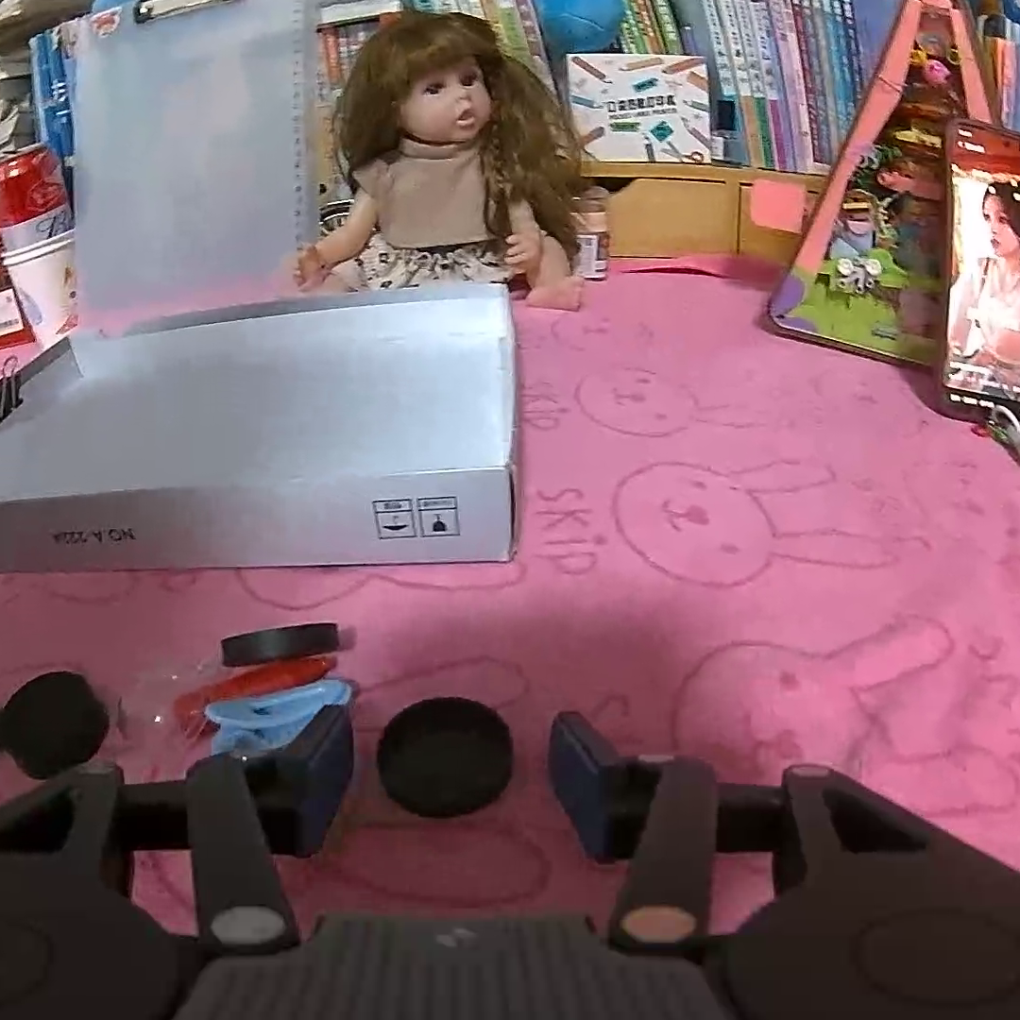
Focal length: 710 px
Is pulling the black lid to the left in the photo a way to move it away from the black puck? no
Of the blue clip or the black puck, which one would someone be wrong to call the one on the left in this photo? the blue clip
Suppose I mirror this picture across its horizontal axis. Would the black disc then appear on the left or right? left
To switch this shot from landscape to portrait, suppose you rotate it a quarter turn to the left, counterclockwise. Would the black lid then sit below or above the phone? below
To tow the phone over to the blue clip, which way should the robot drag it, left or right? left
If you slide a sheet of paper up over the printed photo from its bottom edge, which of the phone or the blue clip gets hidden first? the blue clip
